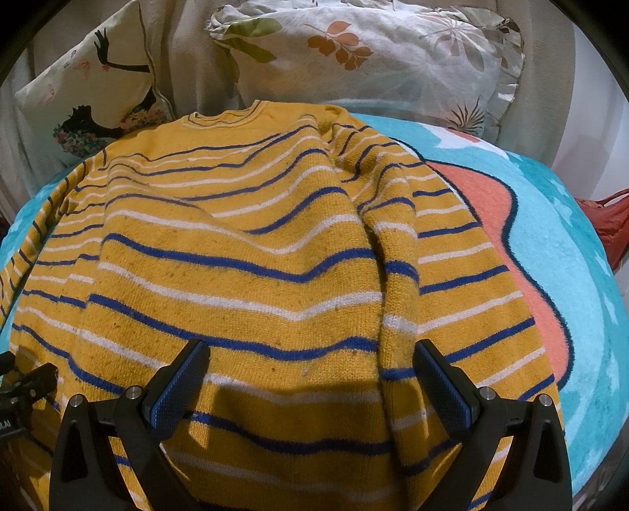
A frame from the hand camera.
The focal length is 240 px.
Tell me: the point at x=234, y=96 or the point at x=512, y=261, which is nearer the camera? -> The point at x=512, y=261, by the look of it.
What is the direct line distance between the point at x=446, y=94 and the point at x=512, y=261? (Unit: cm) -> Somewhere around 27.1 cm.
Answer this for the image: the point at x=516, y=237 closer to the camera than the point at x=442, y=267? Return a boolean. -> False
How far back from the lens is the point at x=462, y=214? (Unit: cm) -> It's 16.4 cm away.
